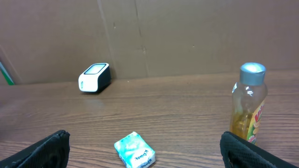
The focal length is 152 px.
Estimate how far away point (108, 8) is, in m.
0.563
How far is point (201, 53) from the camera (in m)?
0.565
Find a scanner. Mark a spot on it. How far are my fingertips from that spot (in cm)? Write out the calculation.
Where the fingertips would meet: pixel (147, 139), depth ≈ 9.5 cm
Scanner: pixel (94, 77), depth ≈ 55.4 cm
Forward = object depth - fingertip depth = 55.4 - 9.5 = 45.9 cm
Right of the fingertips ≈ -19.7 cm
Down from the fingertips ≈ -5.6 cm
Straight-line distance = sqrt(forward^2 + right^2 + down^2) = sqrt(45.9^2 + (-19.7)^2 + (-5.6)^2) = 50.3 cm
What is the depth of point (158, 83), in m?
0.588
